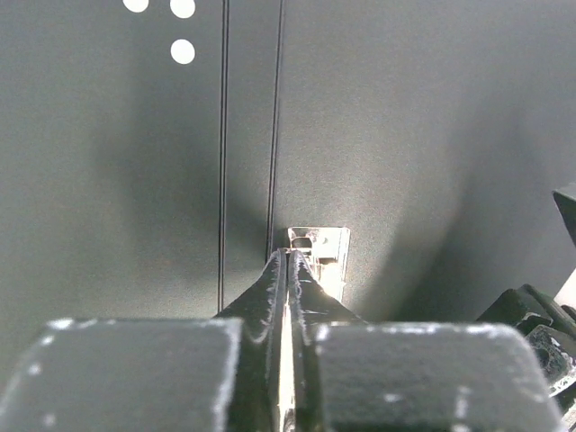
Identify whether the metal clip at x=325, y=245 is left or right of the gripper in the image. That's right.
